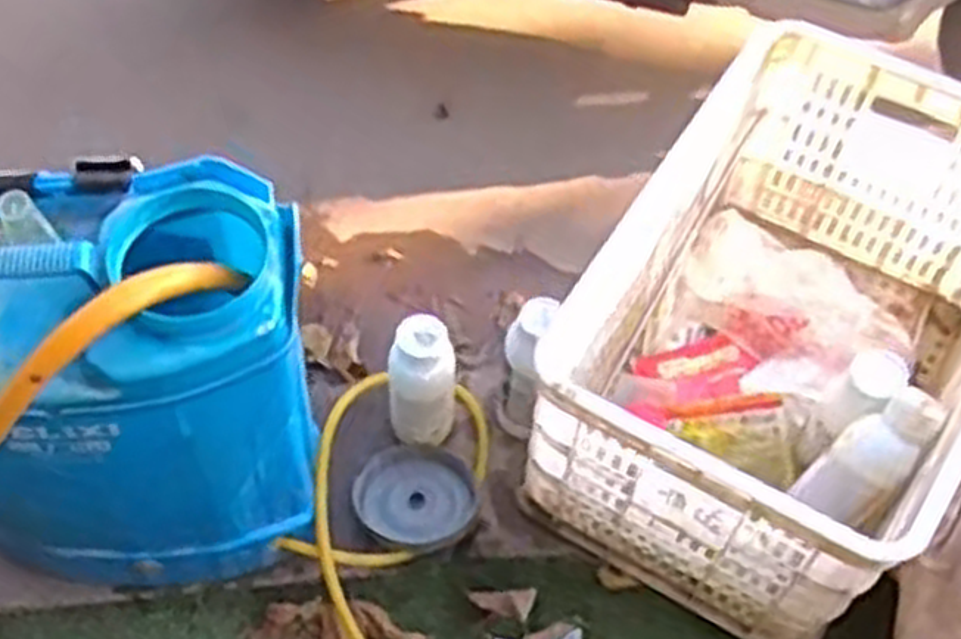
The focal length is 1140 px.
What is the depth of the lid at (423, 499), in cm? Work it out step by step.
Edges: (350, 499), (479, 499)
Physical span ≈ 14.4 cm
Apparent span = 479 - 350 = 129 px
Depth = focal length * physical span / apparent span = 1140 * 14.4 / 129 = 127.3 cm
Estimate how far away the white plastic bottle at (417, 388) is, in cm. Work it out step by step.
Edges: (420, 313), (426, 447)
Physical span ≈ 14.6 cm
Apparent span = sqrt((426 - 420)^2 + (447 - 313)^2) = 134 px
Depth = focal length * physical span / apparent span = 1140 * 14.6 / 134 = 124.2 cm
